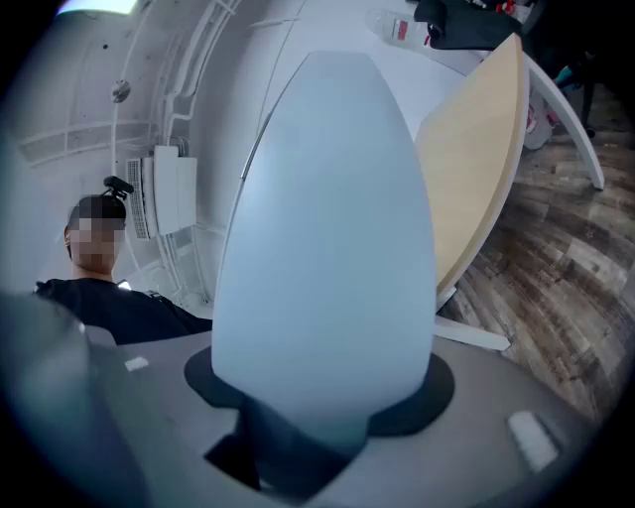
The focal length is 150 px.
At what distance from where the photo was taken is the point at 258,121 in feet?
4.318

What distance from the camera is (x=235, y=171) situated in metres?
1.648

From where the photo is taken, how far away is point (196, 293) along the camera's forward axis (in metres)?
2.901

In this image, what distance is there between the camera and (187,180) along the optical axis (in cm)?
158.3

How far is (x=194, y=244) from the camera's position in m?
2.511

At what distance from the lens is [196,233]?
235.5cm

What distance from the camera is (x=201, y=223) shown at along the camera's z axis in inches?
87.27
